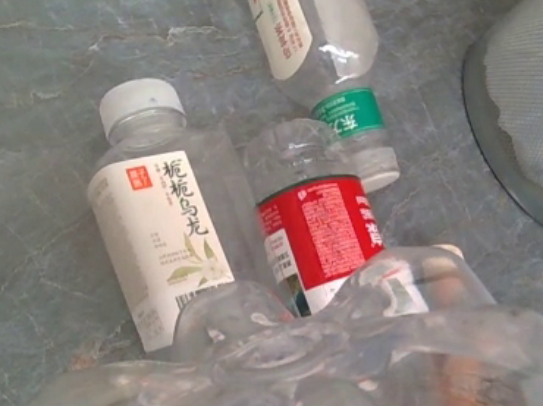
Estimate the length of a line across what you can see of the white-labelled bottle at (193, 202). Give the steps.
Real span: about 7.2 cm
Edge pixels: (103, 236), (246, 183)
Span in pixels = sqrt((246 - 103)^2 + (236 - 183)^2) = 153 px
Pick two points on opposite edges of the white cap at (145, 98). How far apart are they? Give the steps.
Real span: about 3.8 cm
Edge pixels: (100, 112), (175, 90)
Span in pixels = sqrt((175 - 100)^2 + (112 - 90)^2) = 78 px
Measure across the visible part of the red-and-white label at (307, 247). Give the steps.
Real span: about 6.0 cm
Edge pixels: (270, 262), (375, 223)
Span in pixels = sqrt((375 - 270)^2 + (262 - 223)^2) = 112 px
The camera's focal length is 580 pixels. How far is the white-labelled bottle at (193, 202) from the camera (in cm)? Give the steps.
Distance = focal length * real span / span in pixels = 580 * 7.2 / 153 = 27.3 cm
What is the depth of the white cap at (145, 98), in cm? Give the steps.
Distance = focal length * real span / span in pixels = 580 * 3.8 / 78 = 28.3 cm
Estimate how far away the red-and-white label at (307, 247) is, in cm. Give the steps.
Distance = focal length * real span / span in pixels = 580 * 6.0 / 112 = 31.1 cm
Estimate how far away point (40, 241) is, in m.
0.272
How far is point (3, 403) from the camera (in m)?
0.245
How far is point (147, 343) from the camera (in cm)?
26.8
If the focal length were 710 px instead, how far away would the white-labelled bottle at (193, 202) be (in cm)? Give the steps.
Distance = focal length * real span / span in pixels = 710 * 7.2 / 153 = 33.4 cm
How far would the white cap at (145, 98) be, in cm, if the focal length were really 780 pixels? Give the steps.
Distance = focal length * real span / span in pixels = 780 * 3.8 / 78 = 38.0 cm
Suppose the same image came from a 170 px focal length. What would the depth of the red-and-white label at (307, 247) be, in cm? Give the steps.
Distance = focal length * real span / span in pixels = 170 * 6.0 / 112 = 9.1 cm
